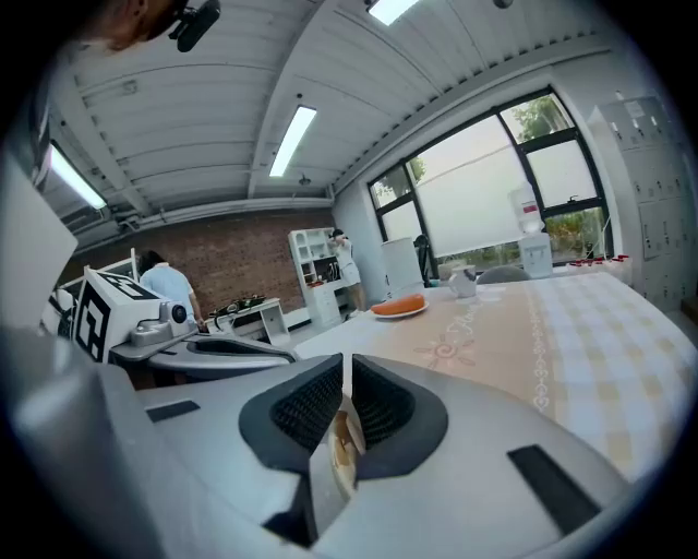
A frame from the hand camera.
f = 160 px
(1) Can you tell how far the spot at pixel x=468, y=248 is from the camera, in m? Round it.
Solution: 2.09m
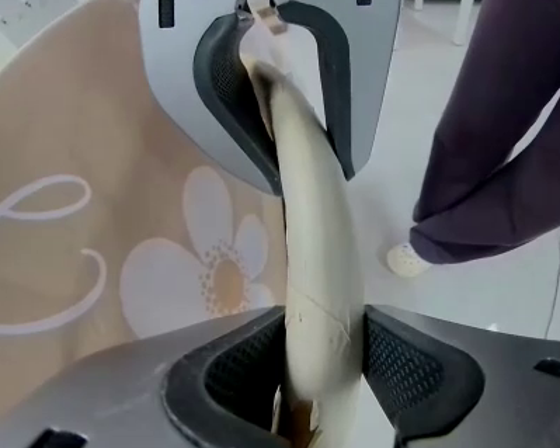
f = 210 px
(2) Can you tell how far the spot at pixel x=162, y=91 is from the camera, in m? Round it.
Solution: 0.08m
